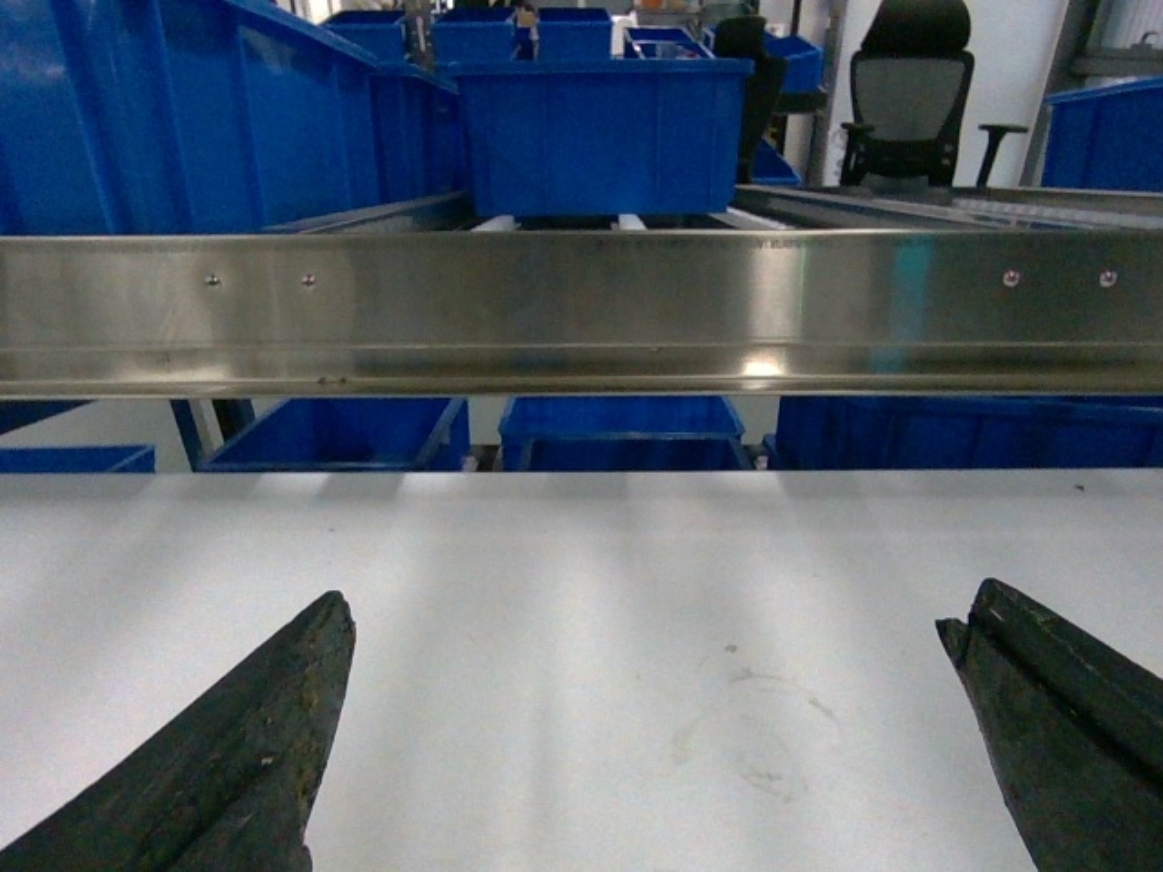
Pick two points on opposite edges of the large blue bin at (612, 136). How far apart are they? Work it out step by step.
Physical size ≈ 32.4 cm
Edge pixels: (467, 139), (737, 135)
Size in the image = √((737 - 467)² + (139 - 135)²) = 270 px
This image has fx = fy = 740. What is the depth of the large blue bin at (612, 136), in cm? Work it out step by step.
Distance = focal length × physical size / size in the image = 740 × 32.4 / 270 = 88.8 cm
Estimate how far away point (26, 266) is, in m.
0.411
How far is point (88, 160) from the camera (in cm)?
40.8
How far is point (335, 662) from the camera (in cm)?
9.3
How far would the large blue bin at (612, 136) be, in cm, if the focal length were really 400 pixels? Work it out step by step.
Distance = focal length × physical size / size in the image = 400 × 32.4 / 270 = 48.0 cm
